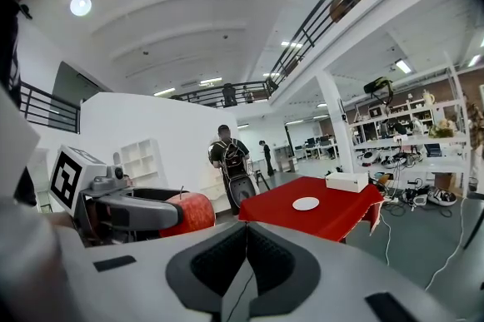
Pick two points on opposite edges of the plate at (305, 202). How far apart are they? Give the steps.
True span ~ 15.6 cm
Edge pixels: (292, 205), (319, 202)
Apparent span = sqrt((319 - 292)**2 + (205 - 202)**2) = 27 px
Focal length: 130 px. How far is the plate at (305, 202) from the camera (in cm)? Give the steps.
Depth = focal length * true span / apparent span = 130 * 15.6 / 27 = 75.1 cm
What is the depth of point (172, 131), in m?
2.261
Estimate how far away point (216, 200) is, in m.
2.450
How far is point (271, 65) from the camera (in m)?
6.116
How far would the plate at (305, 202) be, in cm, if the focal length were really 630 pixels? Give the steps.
Depth = focal length * true span / apparent span = 630 * 15.6 / 27 = 364.0 cm
